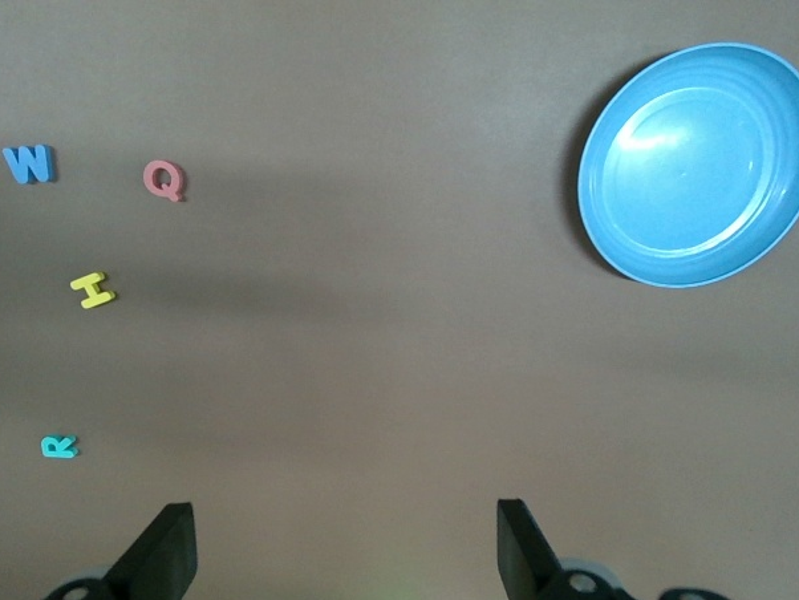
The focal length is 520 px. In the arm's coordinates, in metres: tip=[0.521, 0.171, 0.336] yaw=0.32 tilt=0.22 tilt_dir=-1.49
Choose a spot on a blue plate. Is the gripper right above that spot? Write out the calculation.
Blue plate: at (692, 165)
Going straight down, the gripper lands at: (384, 267)
Gap right in the picture ~ 0.269 m
Gap up in the picture ~ 0.092 m
Picture right, in the arm's axes = (cos(yaw), sin(yaw)) = (cos(0.32), sin(0.32)) = (0.949, 0.315)
Picture up, in the arm's axes = (-sin(yaw), cos(yaw)) = (-0.315, 0.949)
Move = gap right * picture right + gap up * picture up = 0.269 * (0.949, 0.315) + 0.092 * (-0.315, 0.949) = (0.226, 0.172) m
Target = tip + move = (0.521, 0.171) + (0.226, 0.172) = (0.747, 0.343) m
Distance to move = sqrt(0.226**2 + 0.172**2) = 0.284 m
Lined up (within 0.02 m)? 0.284 >= 0.02, so no
